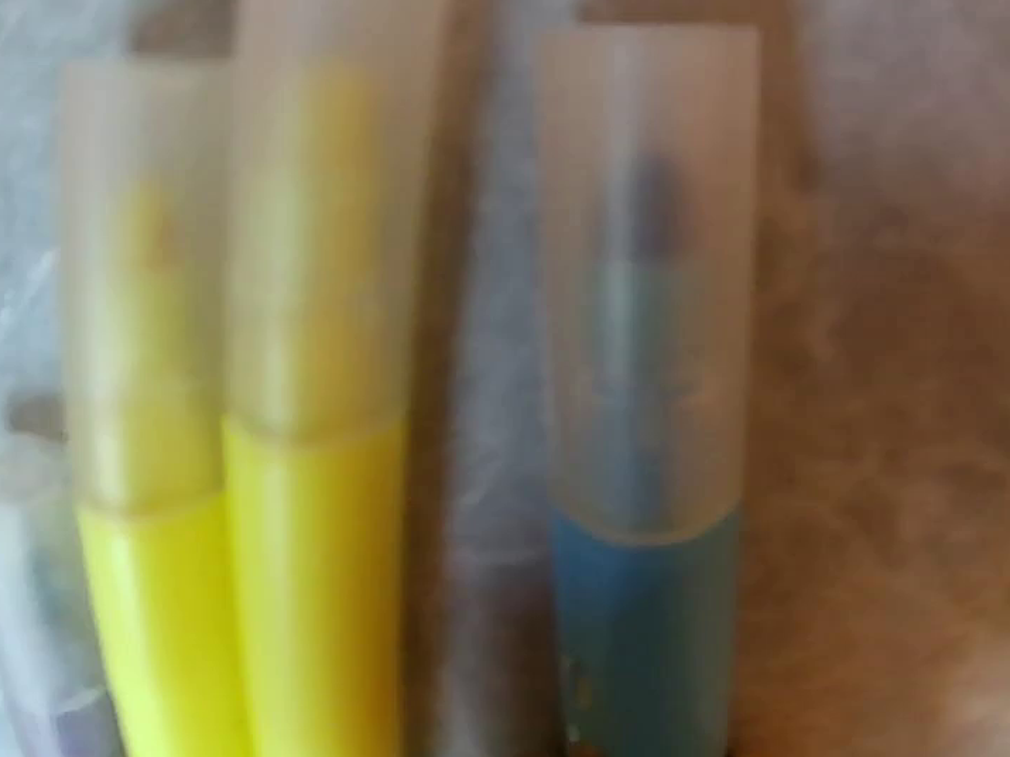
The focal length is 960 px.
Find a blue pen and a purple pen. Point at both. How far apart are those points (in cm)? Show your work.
Blue pen: at (649, 115), depth ≈ 6.2 cm
Purple pen: at (21, 531), depth ≈ 7.2 cm
Gap across the image ≈ 6.6 cm
Depth gap = 7.2 - 6.2 = 1.0 cm
Straight-line distance = √(gap across the image² + depth gap²) = √(6.6² + 1.0²) = 6.7 cm
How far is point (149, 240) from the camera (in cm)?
6.8
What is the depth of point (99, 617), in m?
0.072
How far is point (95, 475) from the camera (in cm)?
6.8
